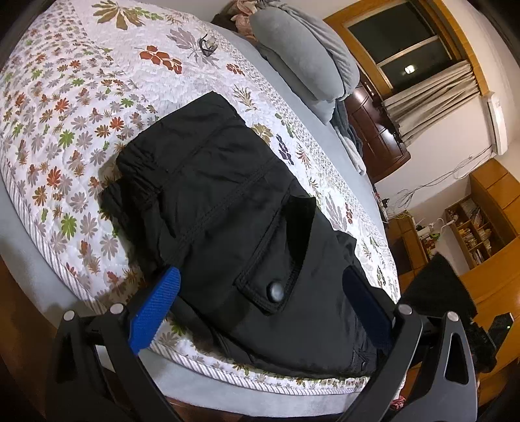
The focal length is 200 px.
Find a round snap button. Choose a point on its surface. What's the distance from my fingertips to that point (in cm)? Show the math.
Where the fingertips would meet: at (261, 265), depth ≈ 13.1 cm
Round snap button: at (276, 291), depth ≈ 14.2 cm
Ahead = object depth - fingertip depth = 14.2 - 13.1 = 1.1 cm
Right of the fingertips ≈ 1.1 cm
Down from the fingertips ≈ 2.3 cm
Distance = √(ahead² + right² + down²) = √(1.1² + 1.1² + 2.3²) = 2.8 cm
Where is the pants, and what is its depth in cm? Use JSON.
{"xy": [233, 207], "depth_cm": 14.4}
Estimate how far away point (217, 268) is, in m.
0.120
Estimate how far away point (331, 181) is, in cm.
67.4
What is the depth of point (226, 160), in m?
0.151
